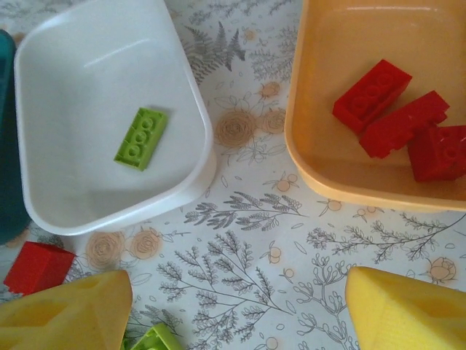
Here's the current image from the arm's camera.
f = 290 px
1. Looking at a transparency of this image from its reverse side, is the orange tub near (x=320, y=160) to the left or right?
Left
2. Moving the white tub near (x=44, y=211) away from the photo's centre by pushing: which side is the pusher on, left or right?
Right
